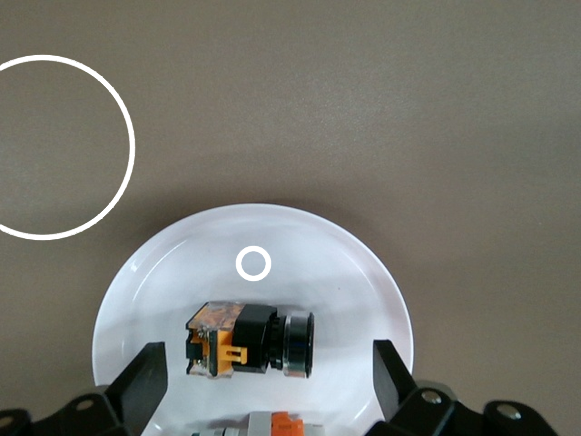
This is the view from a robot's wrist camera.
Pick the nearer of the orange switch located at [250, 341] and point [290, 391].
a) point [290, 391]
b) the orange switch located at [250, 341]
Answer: b
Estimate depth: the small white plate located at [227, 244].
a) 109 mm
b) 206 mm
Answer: b
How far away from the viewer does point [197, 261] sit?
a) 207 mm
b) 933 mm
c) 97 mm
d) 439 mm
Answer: a
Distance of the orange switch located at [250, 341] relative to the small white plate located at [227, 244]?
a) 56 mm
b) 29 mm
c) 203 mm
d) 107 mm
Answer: a
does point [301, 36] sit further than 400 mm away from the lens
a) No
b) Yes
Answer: a
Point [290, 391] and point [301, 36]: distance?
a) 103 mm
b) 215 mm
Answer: b
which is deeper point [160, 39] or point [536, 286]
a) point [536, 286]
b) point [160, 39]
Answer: a
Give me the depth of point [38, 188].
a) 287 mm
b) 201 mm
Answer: b
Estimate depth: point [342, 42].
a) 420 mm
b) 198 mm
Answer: b
